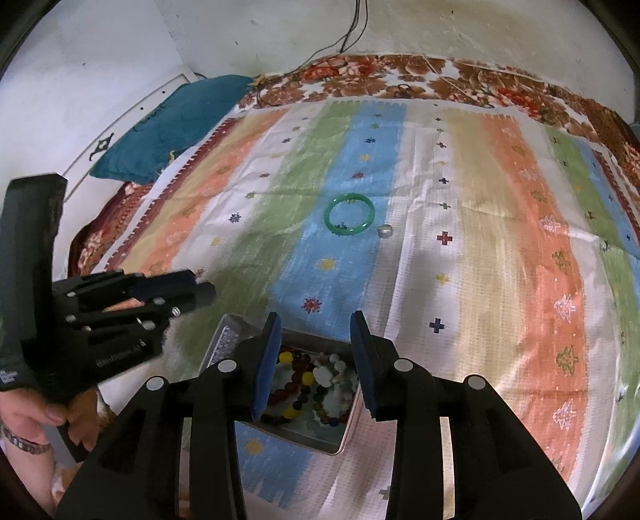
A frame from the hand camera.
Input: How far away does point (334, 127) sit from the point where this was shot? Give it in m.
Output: The depth is 0.502m.
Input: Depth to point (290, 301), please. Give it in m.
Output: Point (290, 301) sits about 0.291m away.
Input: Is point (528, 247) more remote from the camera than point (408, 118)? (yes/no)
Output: No
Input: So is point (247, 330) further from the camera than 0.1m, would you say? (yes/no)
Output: Yes
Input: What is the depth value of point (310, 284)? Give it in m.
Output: Estimated at 0.300m.
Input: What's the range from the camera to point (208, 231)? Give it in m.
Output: 0.399m.
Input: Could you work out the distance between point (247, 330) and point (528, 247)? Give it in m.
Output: Best guess: 0.365m.
